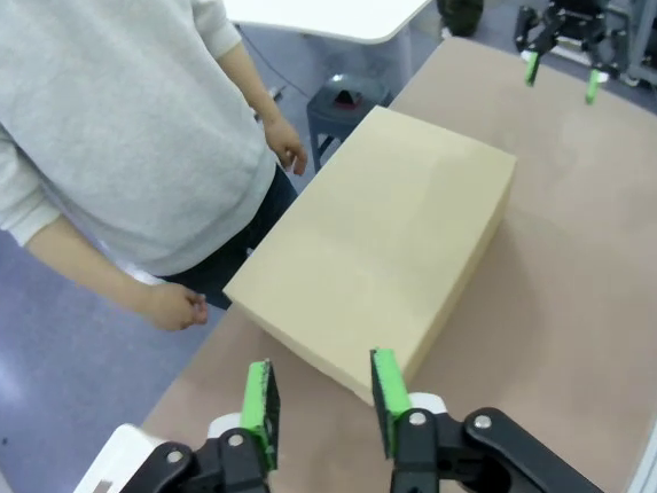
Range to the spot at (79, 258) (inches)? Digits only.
20.9
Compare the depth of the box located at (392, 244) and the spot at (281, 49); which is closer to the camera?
box located at (392, 244)
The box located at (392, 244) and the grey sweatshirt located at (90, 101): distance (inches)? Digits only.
15.9
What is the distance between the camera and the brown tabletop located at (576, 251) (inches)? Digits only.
21.0
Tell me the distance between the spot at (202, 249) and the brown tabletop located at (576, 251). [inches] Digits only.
24.1
